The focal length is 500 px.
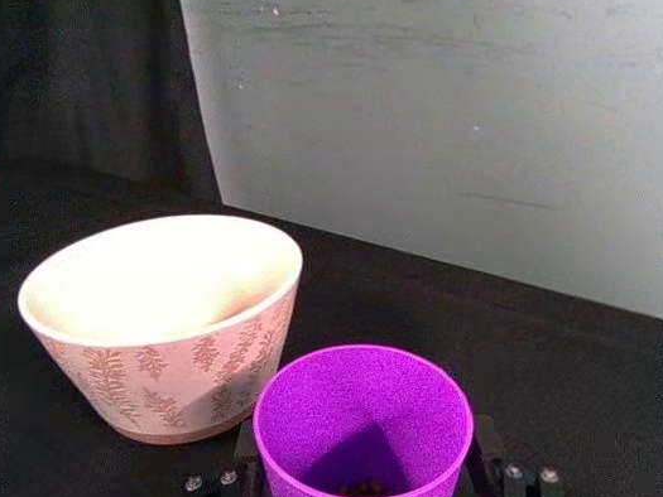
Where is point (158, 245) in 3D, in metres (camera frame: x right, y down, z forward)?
(-0.104, -0.002, 0.299)

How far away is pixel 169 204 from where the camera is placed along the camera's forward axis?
540mm

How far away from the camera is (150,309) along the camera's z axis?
30.2 centimetres

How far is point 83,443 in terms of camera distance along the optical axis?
0.250 m

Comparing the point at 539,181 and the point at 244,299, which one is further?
the point at 539,181

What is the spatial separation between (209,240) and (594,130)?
1.591ft

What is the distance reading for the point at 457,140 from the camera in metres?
0.670

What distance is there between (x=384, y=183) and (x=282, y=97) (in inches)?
8.66

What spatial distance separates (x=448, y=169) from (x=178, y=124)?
1.439ft

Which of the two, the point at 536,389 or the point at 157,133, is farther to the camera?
the point at 157,133

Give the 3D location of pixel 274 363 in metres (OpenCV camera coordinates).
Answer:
(-0.029, 0.058, 0.250)

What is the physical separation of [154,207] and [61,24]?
43.4 centimetres

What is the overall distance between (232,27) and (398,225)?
0.418m

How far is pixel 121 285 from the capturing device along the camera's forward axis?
0.290m

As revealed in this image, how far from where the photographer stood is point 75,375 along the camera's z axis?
0.215 metres

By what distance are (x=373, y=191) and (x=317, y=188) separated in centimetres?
10.7

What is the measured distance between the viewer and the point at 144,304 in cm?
30.0

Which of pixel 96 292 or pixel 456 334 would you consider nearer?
pixel 96 292

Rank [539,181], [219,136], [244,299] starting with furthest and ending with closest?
1. [219,136]
2. [539,181]
3. [244,299]

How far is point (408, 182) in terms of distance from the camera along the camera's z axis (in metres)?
0.737

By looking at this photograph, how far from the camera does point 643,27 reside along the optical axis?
1.681 feet

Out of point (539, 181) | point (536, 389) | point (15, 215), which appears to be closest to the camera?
point (536, 389)

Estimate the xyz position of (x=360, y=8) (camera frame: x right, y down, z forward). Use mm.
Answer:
(39, -326, 672)
